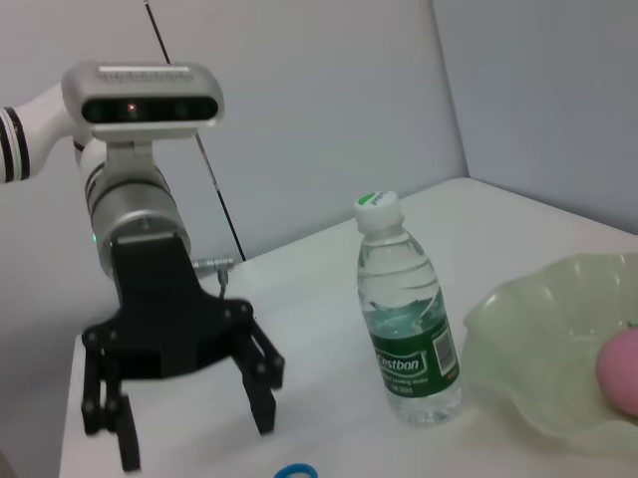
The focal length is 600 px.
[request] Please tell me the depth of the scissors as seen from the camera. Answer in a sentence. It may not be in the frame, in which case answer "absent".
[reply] absent
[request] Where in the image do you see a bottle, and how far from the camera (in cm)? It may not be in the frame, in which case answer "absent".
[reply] <409, 319>, 42.0 cm
